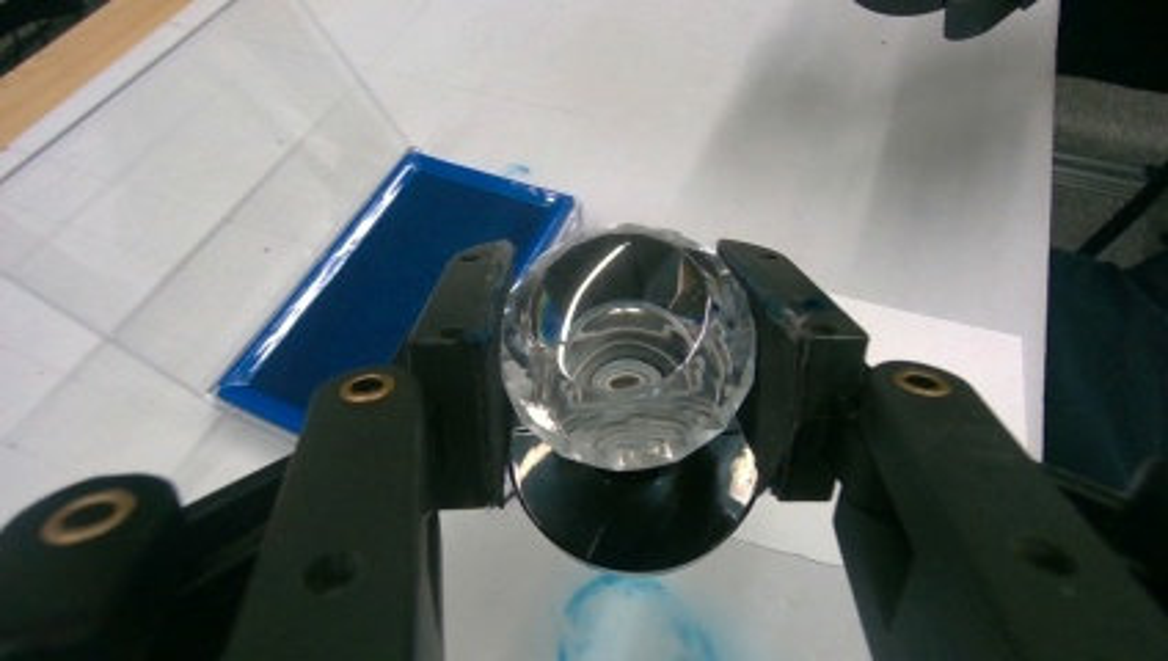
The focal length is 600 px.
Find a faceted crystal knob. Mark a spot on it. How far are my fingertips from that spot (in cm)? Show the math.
Where the fingertips would meet: pixel (611, 305), depth: about 10.8 cm
Faceted crystal knob: pixel (626, 318), depth: about 8.6 cm
Ahead = object depth - fingertip depth = 8.6 - 10.8 = -2.2 cm
Right of the fingertips: about 0.1 cm
Down from the fingertips: about 0.3 cm
Total distance = sqrt(ahead^2 + right^2 + down^2) = sqrt((-2.2)^2 + 0.1^2 + 0.3^2) = 2.2 cm
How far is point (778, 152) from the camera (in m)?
0.280
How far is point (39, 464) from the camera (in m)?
0.218
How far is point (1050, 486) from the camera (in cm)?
6.0
